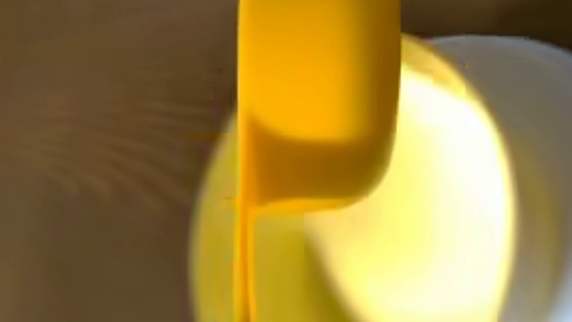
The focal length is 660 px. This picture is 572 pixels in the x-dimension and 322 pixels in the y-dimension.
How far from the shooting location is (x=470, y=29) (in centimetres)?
27.2

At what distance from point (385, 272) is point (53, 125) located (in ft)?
1.419

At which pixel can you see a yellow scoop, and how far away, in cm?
[315,51], 11.2 cm

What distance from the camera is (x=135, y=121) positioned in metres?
0.462

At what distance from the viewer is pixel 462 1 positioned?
27.8cm

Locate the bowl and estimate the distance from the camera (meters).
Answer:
(452, 264), 0.200 meters

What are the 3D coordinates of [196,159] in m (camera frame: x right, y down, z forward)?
(-0.055, -0.001, 0.395)

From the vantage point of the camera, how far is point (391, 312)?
0.213 meters

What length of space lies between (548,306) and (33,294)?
44.9 cm

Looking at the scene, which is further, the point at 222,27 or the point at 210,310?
the point at 222,27

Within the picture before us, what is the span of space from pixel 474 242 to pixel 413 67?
54mm

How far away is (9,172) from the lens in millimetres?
632

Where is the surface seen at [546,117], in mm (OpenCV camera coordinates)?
(74, -12, 194)

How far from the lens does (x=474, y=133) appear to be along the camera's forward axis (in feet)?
0.657

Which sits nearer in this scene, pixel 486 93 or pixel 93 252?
pixel 486 93

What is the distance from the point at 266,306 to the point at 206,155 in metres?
0.173

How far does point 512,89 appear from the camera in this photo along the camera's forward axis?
7.97 inches

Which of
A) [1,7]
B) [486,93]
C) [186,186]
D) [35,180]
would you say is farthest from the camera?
[1,7]

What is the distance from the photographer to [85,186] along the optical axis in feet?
1.638
